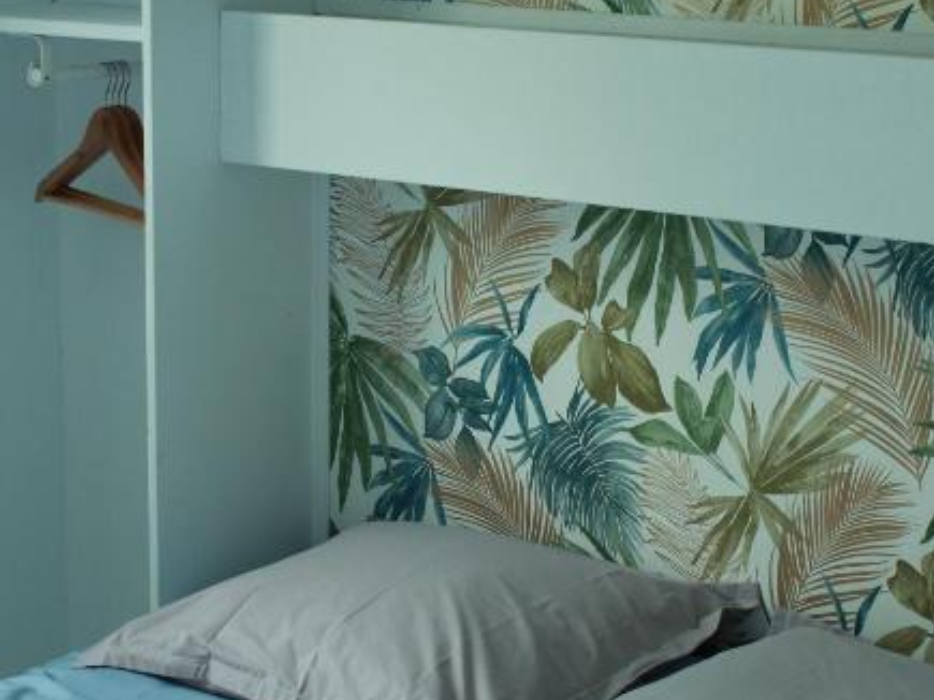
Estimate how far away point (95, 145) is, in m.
3.29
